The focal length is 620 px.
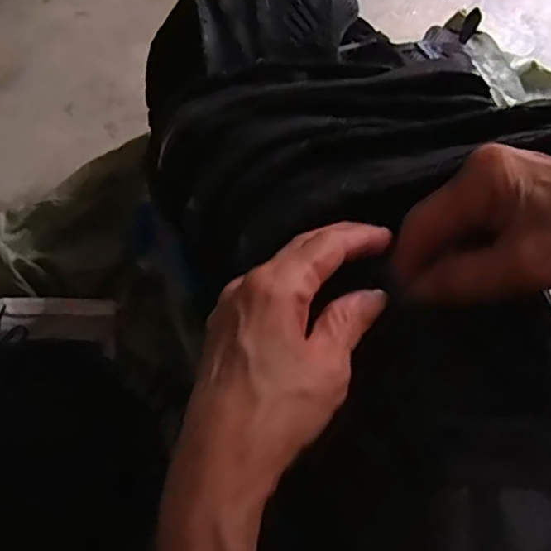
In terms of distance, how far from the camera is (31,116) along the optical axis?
0.91 meters

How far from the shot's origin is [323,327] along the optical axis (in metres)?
0.28

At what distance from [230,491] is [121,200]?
58.9cm

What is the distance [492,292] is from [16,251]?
1.948 ft

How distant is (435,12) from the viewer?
996 mm

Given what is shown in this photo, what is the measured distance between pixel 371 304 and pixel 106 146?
0.68 meters

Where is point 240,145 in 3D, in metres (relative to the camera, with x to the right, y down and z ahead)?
(-0.022, -0.080, 0.380)

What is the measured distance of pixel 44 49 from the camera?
3.123ft

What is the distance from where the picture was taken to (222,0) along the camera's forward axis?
0.54 metres

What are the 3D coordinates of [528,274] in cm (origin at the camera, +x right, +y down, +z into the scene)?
(10.6, 0.0, 26.7)

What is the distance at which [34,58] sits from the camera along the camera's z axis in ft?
3.11

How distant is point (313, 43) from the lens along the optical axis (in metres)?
0.53

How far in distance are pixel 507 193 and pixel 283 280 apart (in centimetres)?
10.4

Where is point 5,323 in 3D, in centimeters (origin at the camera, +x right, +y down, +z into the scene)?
(-30.4, 5.4, 68.0)

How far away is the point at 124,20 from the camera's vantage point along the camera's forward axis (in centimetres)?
95.1

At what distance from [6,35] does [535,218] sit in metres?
0.96

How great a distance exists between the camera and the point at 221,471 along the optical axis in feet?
0.74
